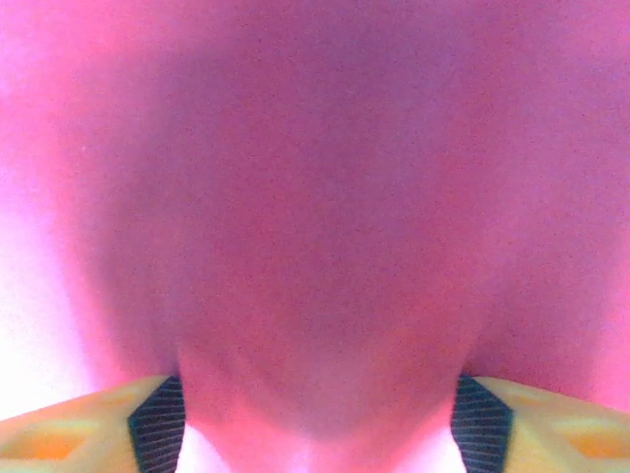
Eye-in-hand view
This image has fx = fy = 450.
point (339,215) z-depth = 78 mm
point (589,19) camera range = 65 mm
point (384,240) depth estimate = 80 mm
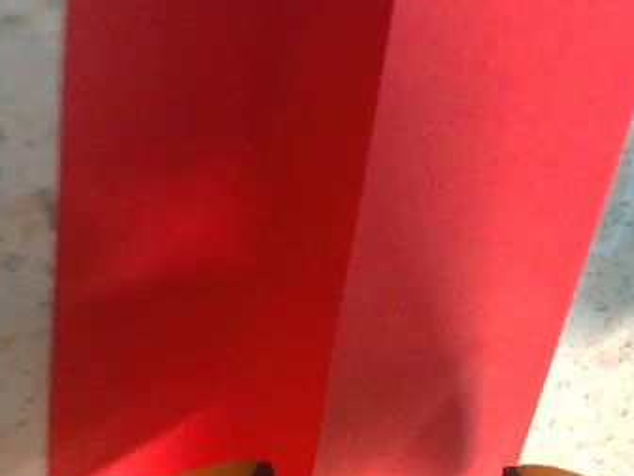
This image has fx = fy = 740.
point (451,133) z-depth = 93 mm
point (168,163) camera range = 81 mm
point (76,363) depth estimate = 87 mm
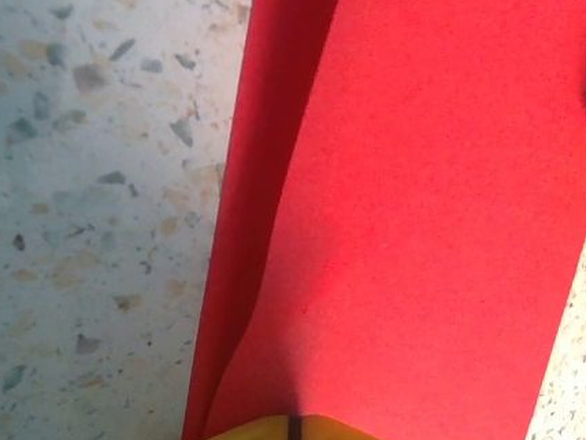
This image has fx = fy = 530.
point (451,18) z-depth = 86 mm
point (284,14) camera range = 70 mm
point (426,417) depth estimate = 112 mm
